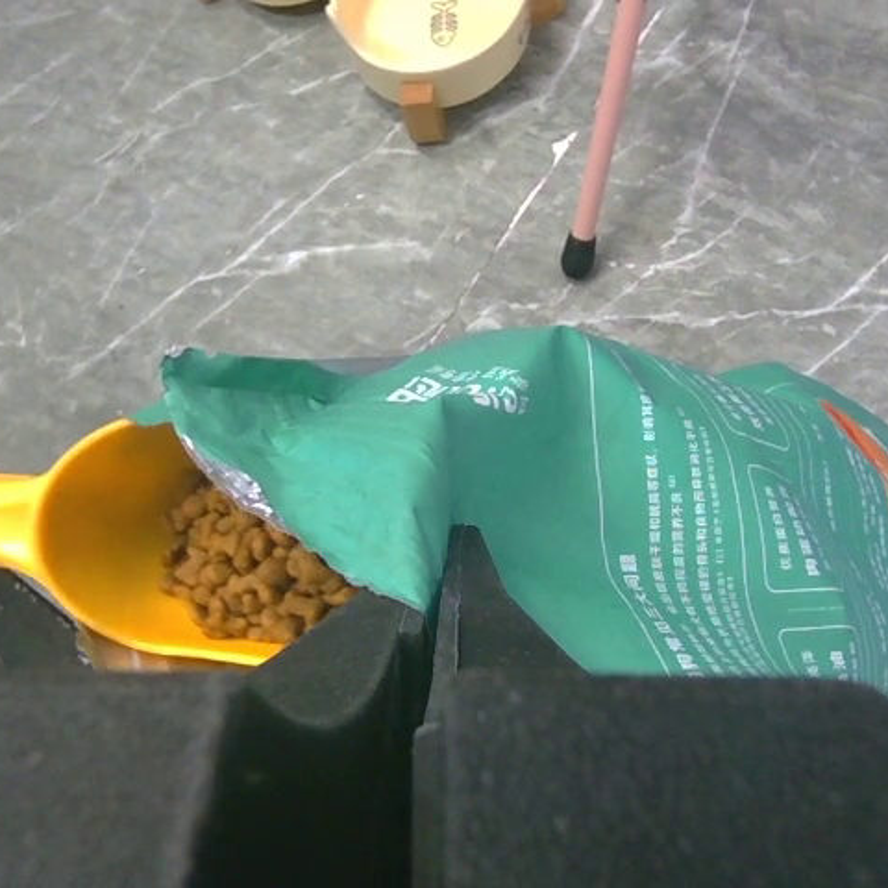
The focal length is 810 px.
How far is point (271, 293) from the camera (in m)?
0.52
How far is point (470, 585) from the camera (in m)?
0.11
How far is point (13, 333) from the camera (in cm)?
54.3
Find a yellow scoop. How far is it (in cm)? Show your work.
Position in the image: (67, 526)
Endpoints: (79, 620), (103, 427)
Size in the image = √((103 − 79)² + (620 − 427)²) = 194 px
Real size ≈ 4.6 cm
Distance from the camera = focal length × real size / size in the image = 810 × 4.6 / 194 = 19.2 cm
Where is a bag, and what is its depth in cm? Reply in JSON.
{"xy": [720, 526], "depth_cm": 17.9}
